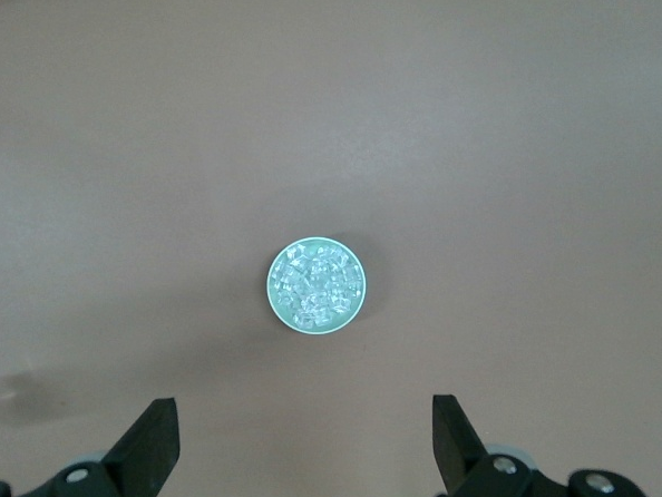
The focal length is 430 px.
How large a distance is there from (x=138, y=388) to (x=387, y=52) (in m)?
0.613

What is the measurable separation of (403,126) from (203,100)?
0.287m

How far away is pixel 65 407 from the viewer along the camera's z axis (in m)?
0.649

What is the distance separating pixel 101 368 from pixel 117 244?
189mm

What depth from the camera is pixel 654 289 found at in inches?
25.77

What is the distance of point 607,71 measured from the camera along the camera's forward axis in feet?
2.023

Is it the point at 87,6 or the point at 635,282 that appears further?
the point at 635,282

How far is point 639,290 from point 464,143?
0.357 metres

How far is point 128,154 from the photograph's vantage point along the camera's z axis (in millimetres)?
611

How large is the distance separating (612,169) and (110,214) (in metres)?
0.739

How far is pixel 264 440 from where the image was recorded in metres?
0.665

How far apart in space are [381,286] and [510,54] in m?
0.384

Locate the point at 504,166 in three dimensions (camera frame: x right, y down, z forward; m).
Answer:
(0.254, -0.120, 0.628)

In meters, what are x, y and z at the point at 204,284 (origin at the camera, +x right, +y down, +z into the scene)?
(-0.186, 0.053, 0.635)

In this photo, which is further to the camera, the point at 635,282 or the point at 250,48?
the point at 635,282

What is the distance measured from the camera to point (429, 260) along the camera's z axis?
2.101 feet

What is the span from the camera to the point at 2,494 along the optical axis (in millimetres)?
96

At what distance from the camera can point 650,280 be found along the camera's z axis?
0.653m

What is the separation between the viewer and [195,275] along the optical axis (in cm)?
63.3

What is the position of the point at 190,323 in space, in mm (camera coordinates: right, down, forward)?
(-209, 112, 641)
